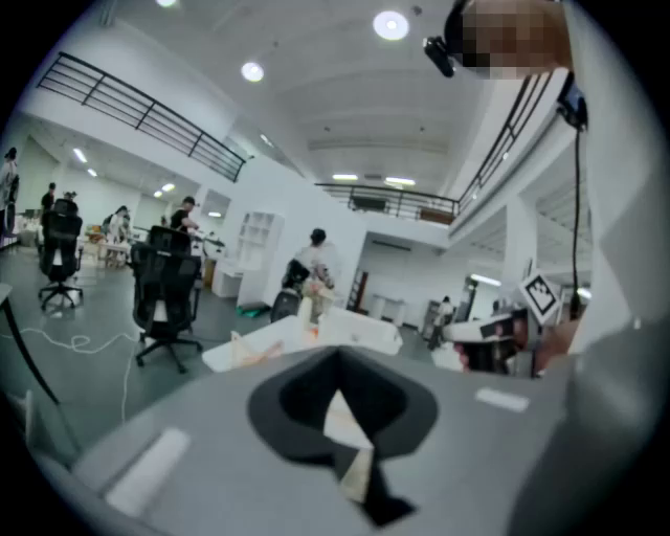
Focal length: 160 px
The estimated depth of pixel column 403, row 255 from the camera is 14.6 feet.
The photo places pixel column 196, row 198 at a depth of 9.6 feet.
Taking depth into account, pixel column 389, row 223 and pixel column 341, row 144 are 13.4 feet apart.
As far as I can tell, pixel column 389, row 223 is 11.9 feet from the camera.
distance from pixel column 293, row 146 to pixel column 403, row 255 is roughly 18.8 feet
The direct distance between pixel column 196, row 198 and pixel column 478, row 273 works out to 26.4 feet.
The z-distance from the camera to pixel column 478, row 273 is 12.6 feet.
